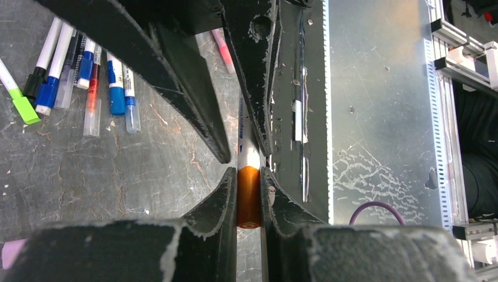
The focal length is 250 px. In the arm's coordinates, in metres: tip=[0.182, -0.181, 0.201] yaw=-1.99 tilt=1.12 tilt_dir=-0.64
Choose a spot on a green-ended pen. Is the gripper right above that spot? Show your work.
Green-ended pen: pixel (21, 103)
Where the gripper would land: (186, 182)
Offset right in the picture ≈ -0.168 m
Offset up in the picture ≈ 0.075 m
Picture right, in the arm's axes = (cos(yaw), sin(yaw)) = (cos(-1.99), sin(-1.99)) = (-0.407, -0.913)
Picture up, in the arm's axes = (-sin(yaw), cos(yaw)) = (0.913, -0.407)
Move = offset right * picture right + offset up * picture up = -0.168 * (-0.407, -0.913) + 0.075 * (0.913, -0.407) = (0.137, 0.123) m
Goal = tip + move = (0.182, -0.181) + (0.137, 0.123) = (0.319, -0.058) m
Distance to move = sqrt(0.137^2 + 0.123^2) = 0.184 m
Lined up (within 0.02 m)? 0.184 >= 0.02, so no
